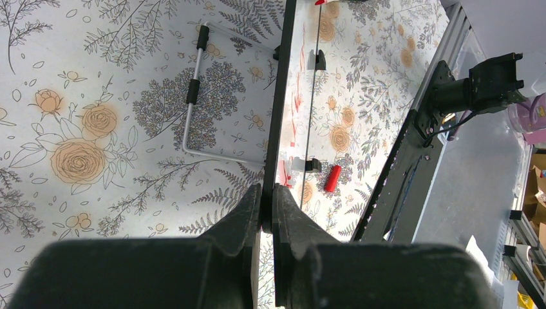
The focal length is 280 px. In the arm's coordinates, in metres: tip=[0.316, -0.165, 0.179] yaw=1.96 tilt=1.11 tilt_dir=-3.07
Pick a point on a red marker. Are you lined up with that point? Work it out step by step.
Red marker: at (336, 170)
Spot straight below the gripper: (187, 194)
Gap right in the picture ≈ 0.211 m
Gap up in the picture ≈ 0.037 m
Picture right, in the arm's axes = (cos(yaw), sin(yaw)) = (cos(1.96), sin(1.96)) = (-0.379, 0.925)
Picture up, in the arm's axes = (-sin(yaw), cos(yaw)) = (-0.925, -0.379)
Move = gap right · picture right + gap up · picture up = 0.211 · (-0.379, 0.925) + 0.037 · (-0.925, -0.379) = (-0.114, 0.181) m
Target = tip + move = (0.316, -0.165) + (-0.114, 0.181) = (0.202, 0.016) m
Distance to move = √((-0.114)² + 0.181²) = 0.214 m
Lined up (within 0.02 m)? 0.214 ≥ 0.02, so no
